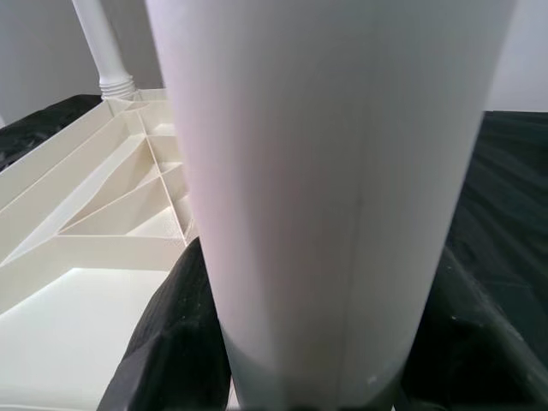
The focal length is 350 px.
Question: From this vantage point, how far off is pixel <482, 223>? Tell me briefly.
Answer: Close to 24.5 centimeters.

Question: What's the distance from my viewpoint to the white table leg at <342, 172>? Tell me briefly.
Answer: Close to 4.7 centimeters.

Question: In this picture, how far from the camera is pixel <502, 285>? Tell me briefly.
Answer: Estimated at 20.0 centimeters.

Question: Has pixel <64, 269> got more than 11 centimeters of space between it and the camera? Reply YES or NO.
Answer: YES

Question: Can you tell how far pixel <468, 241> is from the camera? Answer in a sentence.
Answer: I'd say 23.1 centimeters.

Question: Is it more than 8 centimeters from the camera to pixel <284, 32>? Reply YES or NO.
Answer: NO

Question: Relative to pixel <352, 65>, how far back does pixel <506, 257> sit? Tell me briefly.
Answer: Roughly 17.7 centimeters farther from the camera.

